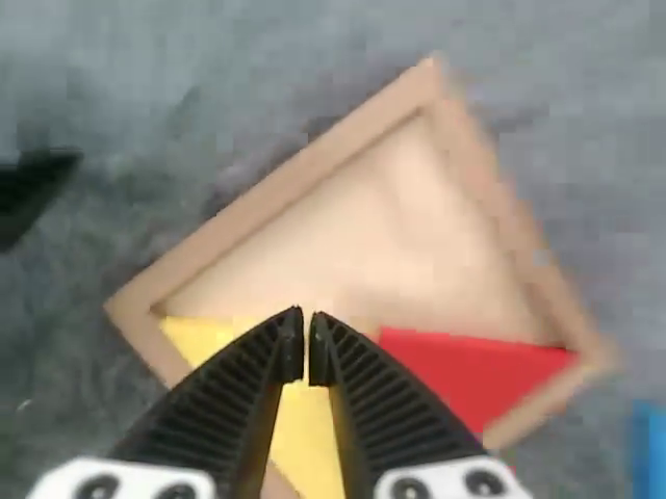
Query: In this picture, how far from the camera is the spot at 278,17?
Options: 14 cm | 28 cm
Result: 14 cm
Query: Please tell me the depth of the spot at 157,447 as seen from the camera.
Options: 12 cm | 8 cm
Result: 8 cm
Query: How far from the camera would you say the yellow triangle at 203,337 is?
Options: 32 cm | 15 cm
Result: 15 cm
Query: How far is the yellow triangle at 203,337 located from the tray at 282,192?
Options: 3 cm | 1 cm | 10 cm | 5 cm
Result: 5 cm
